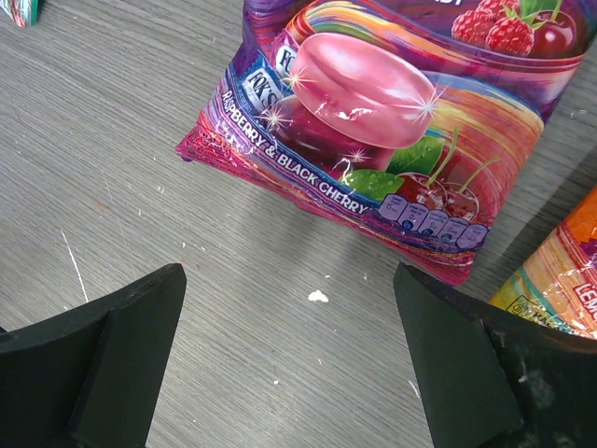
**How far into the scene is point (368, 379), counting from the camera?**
~7.4 inches.

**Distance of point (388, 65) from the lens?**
~4.8 inches.

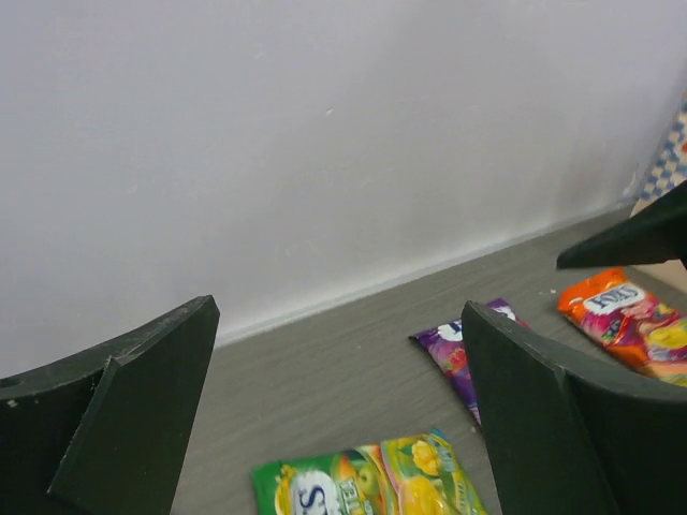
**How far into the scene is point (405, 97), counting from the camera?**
~17.9 inches.

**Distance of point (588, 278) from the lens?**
~21.1 inches.

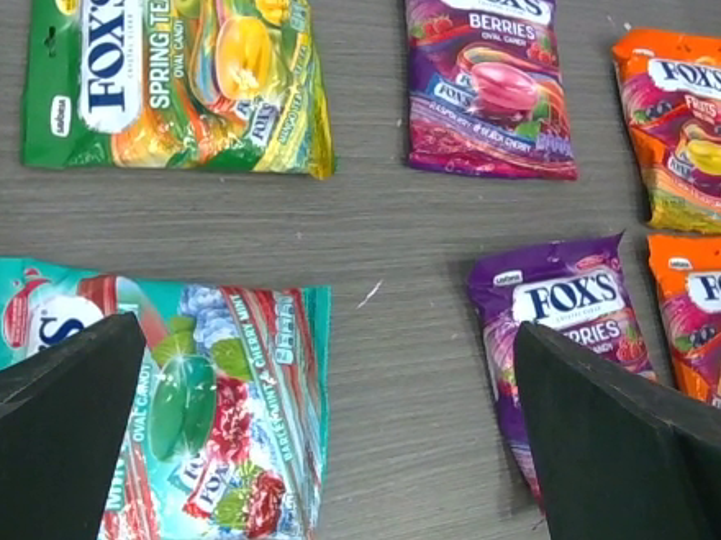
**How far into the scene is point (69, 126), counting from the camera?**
~13.2 inches.

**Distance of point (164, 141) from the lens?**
~13.6 inches.

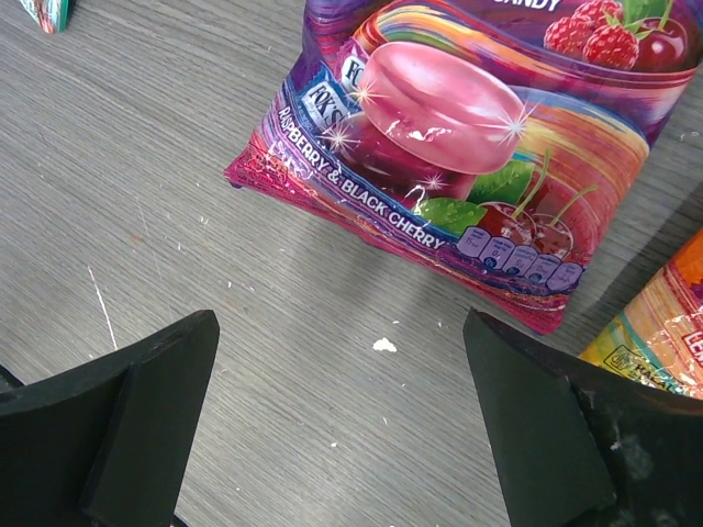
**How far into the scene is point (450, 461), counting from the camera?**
~7.5 inches.

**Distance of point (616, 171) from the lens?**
~5.0 inches.

